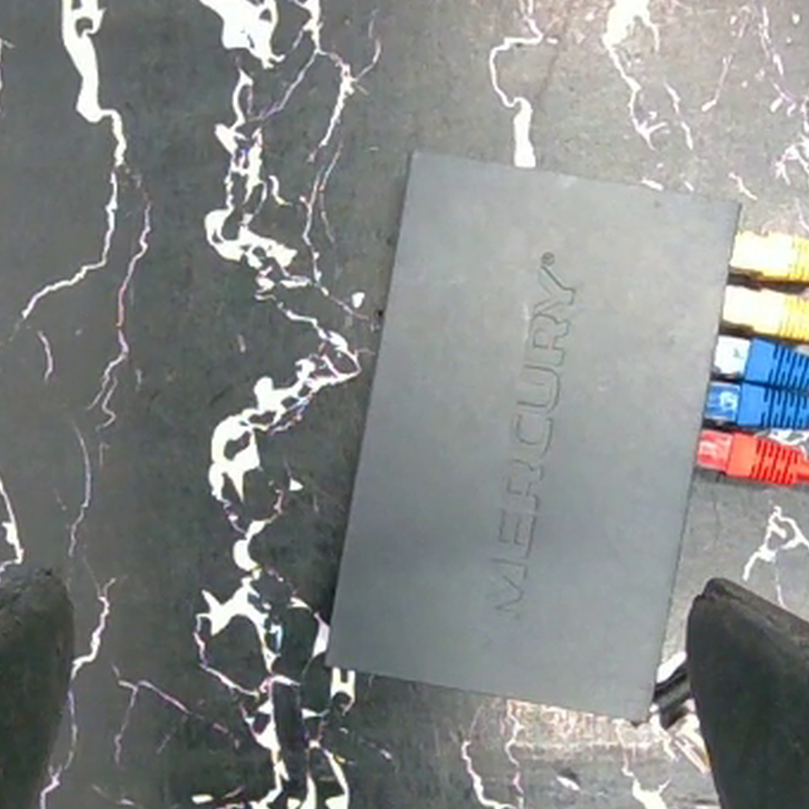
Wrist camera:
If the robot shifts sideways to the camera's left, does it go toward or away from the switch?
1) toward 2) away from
2
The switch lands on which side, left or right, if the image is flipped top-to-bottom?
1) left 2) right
2
